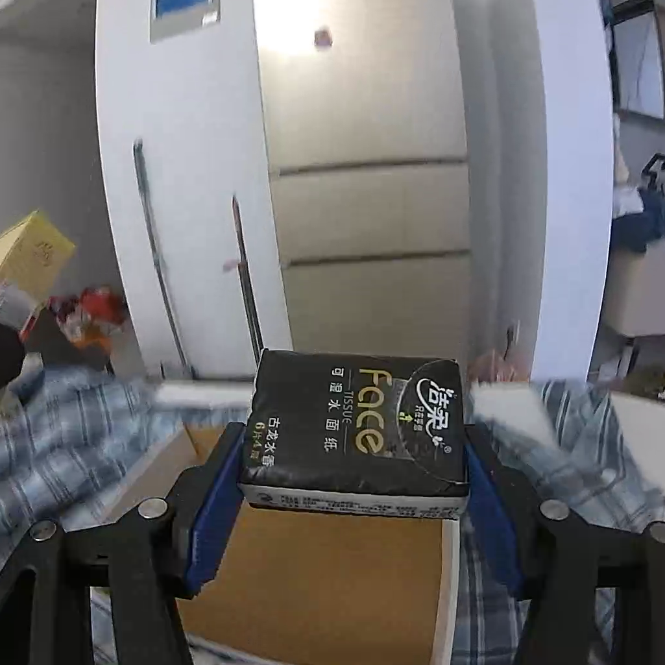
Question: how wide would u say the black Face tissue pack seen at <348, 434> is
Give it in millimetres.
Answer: 60

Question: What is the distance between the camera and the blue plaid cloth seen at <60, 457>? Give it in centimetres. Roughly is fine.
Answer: 32

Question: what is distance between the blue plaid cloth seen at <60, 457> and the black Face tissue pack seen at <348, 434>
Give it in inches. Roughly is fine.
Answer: 15

